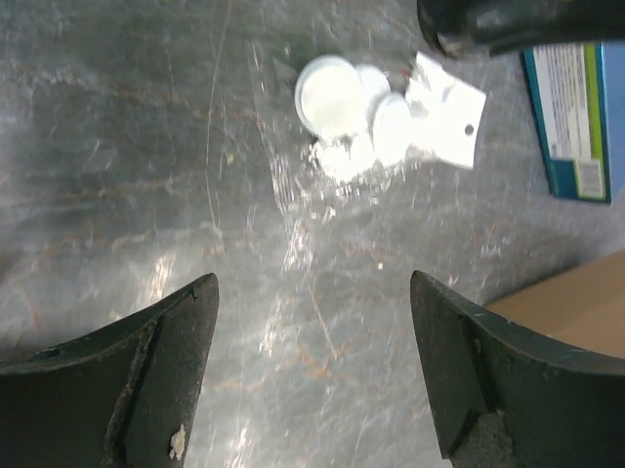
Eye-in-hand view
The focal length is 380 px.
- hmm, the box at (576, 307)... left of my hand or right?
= right
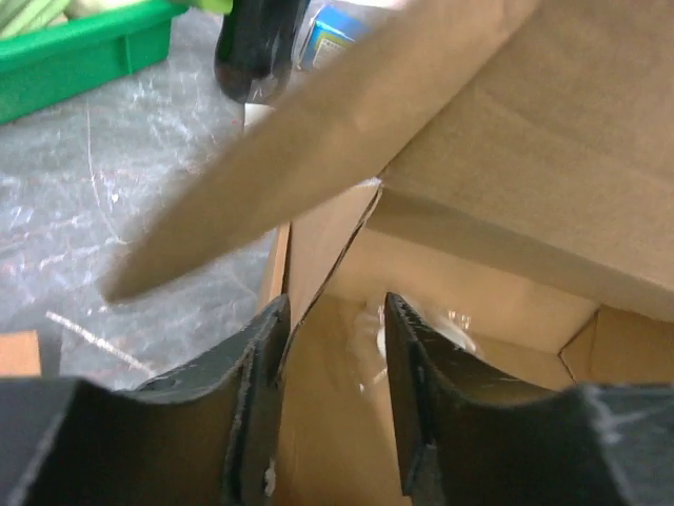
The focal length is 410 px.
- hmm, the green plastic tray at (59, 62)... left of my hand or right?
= left
